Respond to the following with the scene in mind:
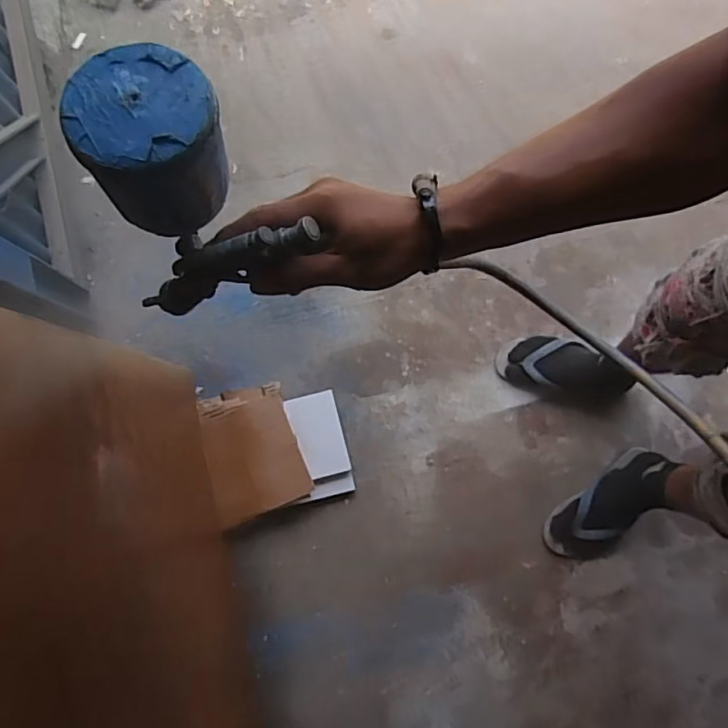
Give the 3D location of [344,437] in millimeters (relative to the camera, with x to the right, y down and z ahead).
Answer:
(-40, 137, 1094)

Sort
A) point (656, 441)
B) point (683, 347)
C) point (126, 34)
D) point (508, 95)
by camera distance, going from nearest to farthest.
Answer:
1. point (683, 347)
2. point (656, 441)
3. point (508, 95)
4. point (126, 34)

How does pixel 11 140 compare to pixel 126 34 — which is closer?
pixel 11 140

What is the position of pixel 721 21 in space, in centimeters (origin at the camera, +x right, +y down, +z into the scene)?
(88.8, -85.5, 140.0)

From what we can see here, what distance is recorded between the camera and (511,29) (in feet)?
4.86

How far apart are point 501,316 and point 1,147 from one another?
3.284 ft

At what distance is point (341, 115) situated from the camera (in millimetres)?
1349

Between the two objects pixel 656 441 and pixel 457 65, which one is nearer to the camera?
pixel 656 441

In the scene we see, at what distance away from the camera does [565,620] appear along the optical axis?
43.05 inches

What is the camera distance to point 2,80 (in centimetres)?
104.4

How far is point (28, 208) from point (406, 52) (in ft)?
3.38

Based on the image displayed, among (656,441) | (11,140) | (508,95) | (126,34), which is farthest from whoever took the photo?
(126,34)

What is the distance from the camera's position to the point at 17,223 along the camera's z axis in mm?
950

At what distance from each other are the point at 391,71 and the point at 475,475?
1.03 meters

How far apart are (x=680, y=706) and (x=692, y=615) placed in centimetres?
15.1

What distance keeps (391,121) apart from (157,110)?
1.17 metres

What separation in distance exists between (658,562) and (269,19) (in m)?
1.69

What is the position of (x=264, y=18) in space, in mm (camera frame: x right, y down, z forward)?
(-298, -1039, 1583)

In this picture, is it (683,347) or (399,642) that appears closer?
(683,347)

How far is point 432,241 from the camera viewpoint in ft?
1.15

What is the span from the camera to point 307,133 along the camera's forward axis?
1327 millimetres

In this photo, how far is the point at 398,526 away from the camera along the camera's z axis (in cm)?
110.0

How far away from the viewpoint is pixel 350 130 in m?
1.32
